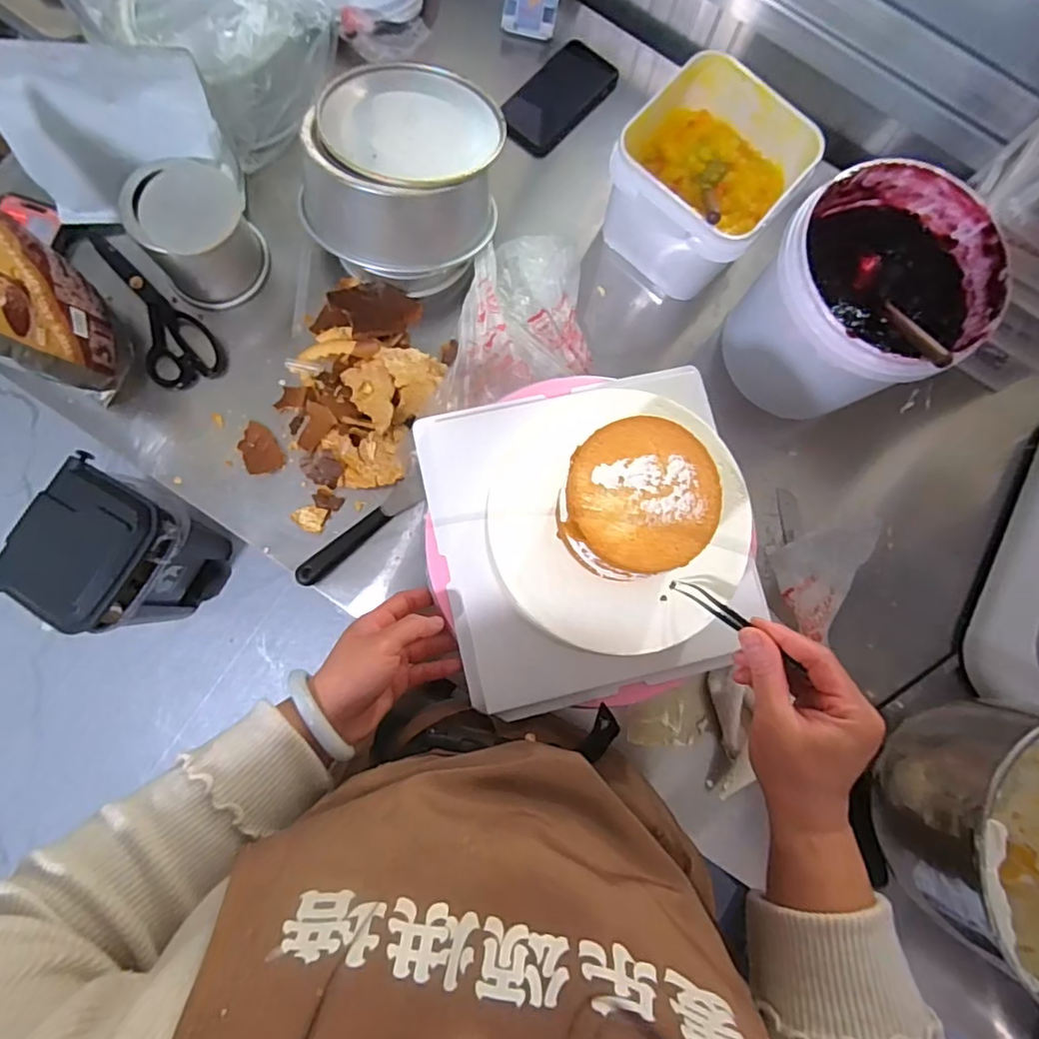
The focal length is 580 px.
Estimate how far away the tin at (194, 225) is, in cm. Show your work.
Opposite edges: (142, 167), (254, 295)
Real size ≈ 17.6 cm
Apparent size = √((254 - 142)² + (295 - 167)²) = 170 px
Distance = focal length × real size / apparent size = 580 × 17.6 / 170 = 60.0 cm
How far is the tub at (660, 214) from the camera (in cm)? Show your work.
Opposite edges: (774, 90), (625, 263)
Real size ≈ 24.9 cm
Apparent size = √((774 - 625)² + (263 - 90)²) = 228 px
Distance = focal length × real size / apparent size = 580 × 24.9 / 228 = 63.3 cm
